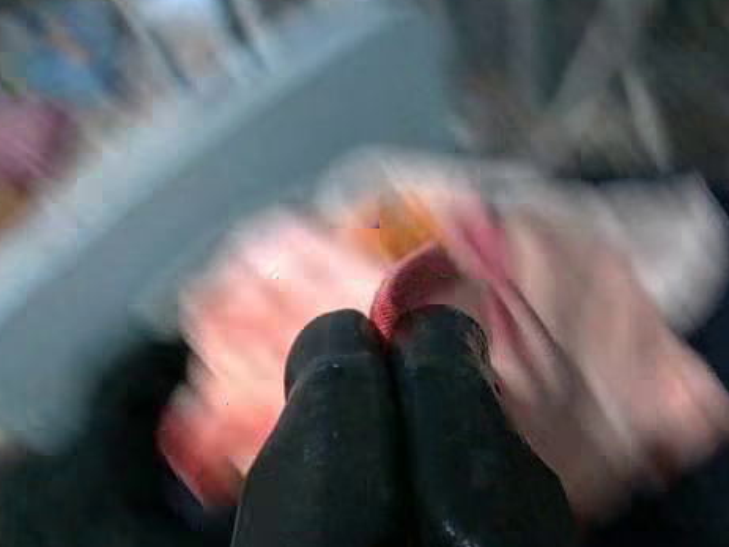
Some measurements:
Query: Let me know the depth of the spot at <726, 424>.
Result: Approximately 24.6 cm
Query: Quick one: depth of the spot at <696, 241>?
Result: Approximately 28.2 cm
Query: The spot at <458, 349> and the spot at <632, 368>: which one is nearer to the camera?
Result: The spot at <458, 349>
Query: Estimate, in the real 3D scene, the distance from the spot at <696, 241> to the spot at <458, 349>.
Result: Approximately 24.3 cm
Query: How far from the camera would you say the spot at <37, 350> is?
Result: Approximately 38.3 cm
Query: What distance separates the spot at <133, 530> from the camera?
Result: Approximately 28.7 cm
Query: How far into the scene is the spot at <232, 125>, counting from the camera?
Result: Approximately 41.3 cm
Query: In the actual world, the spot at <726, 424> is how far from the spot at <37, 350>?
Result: Approximately 36.8 cm
